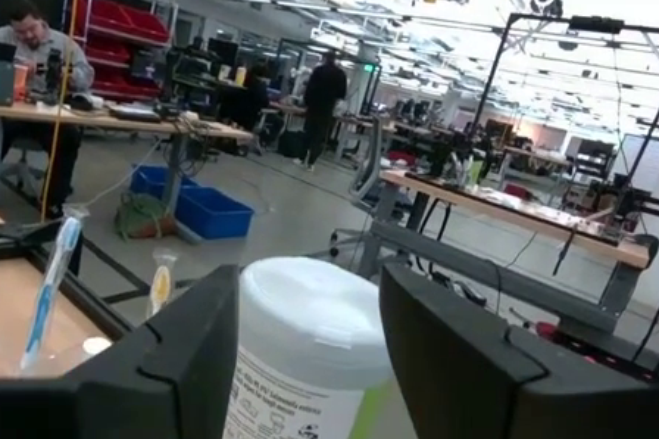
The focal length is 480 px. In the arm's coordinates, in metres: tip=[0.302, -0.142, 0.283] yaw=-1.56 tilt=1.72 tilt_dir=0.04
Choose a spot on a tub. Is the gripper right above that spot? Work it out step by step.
Tub: pixel (308, 354)
Where the gripper would land: below the image
Error right in the image ≈ 0.030 m
Error up in the image ≈ 0.124 m
Image right, in the arm's axes = (cos(yaw), sin(yaw)) = (cos(-1.56), sin(-1.56)) = (0.011, -1.000)
Image up, in the arm's axes = (-sin(yaw), cos(yaw)) = (1.000, 0.011)
Move = error right · image right + error up · image up = 0.030 · (0.011, -1.000) + 0.124 · (1.000, 0.011) = (0.124, -0.029) m
New position = tip + move = (0.302, -0.142) + (0.124, -0.029) = (0.426, -0.171) m
Length of the move = √(0.124² + (-0.029)²) = 0.127 m
Lined up (within 0.02 m)? 0.127 ≥ 0.02, so no
